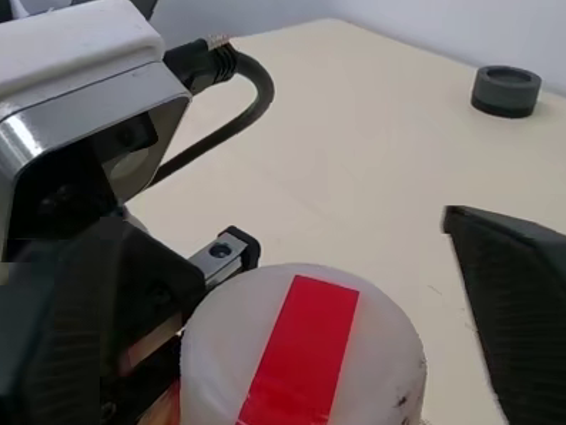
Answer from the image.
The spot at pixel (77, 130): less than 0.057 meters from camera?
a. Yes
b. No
b
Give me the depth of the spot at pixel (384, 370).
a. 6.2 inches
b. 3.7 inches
b
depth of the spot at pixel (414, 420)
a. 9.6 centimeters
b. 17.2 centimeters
a
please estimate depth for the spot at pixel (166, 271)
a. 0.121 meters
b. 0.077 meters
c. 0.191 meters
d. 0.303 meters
a
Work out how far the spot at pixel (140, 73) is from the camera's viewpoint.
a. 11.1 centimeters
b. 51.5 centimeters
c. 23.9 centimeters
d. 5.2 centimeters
a
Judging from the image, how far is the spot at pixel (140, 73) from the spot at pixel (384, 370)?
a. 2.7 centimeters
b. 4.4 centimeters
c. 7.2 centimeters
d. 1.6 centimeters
c
